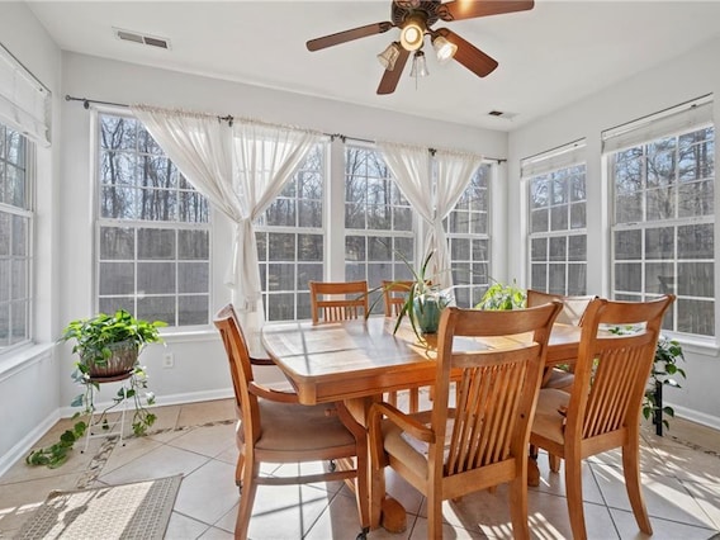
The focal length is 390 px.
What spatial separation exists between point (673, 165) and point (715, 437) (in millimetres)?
2038

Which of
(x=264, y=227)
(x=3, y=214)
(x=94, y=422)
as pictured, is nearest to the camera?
(x=3, y=214)

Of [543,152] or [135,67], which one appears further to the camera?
[543,152]

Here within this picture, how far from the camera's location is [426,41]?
2.77 m

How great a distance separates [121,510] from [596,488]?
2.36 m

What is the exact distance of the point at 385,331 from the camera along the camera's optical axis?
2.23 m

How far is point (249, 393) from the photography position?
1.54 meters

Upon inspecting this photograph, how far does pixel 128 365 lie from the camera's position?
2560 millimetres

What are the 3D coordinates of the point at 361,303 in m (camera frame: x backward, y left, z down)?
(-2.97, -0.02, 0.26)

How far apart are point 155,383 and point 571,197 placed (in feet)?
14.0

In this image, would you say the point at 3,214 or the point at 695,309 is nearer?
the point at 3,214

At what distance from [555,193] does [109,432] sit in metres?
4.53

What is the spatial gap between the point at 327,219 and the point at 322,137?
77 centimetres

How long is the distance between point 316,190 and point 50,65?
2.15m

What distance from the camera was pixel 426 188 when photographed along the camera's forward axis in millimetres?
4077

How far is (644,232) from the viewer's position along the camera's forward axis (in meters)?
3.32

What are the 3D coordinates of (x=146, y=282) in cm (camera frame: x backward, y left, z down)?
(-326, 177, 10)

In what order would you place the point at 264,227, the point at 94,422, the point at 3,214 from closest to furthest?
the point at 3,214
the point at 94,422
the point at 264,227

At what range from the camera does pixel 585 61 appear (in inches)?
120

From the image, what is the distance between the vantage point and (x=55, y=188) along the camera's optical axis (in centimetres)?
286

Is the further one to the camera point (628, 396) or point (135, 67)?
point (135, 67)

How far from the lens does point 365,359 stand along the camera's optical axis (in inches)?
63.5

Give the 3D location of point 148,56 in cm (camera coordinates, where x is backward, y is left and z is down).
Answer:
(-303, 162, -164)
